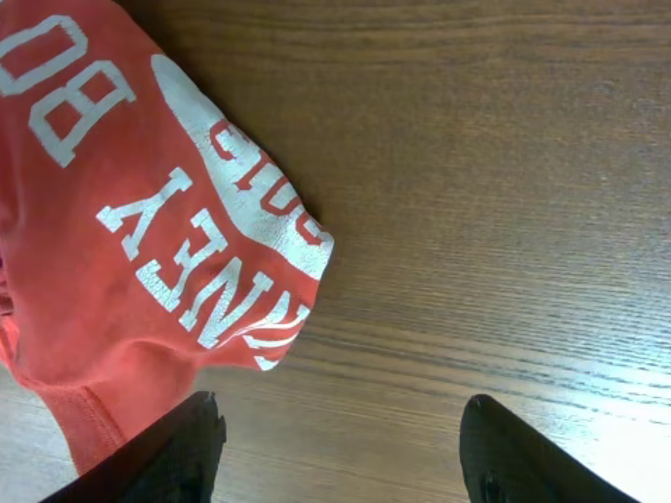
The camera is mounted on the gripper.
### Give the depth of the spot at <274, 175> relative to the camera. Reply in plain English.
That's 21.7 cm.

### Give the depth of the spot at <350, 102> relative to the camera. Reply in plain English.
That's 21.8 cm.

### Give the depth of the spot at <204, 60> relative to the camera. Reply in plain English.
That's 23.0 cm.

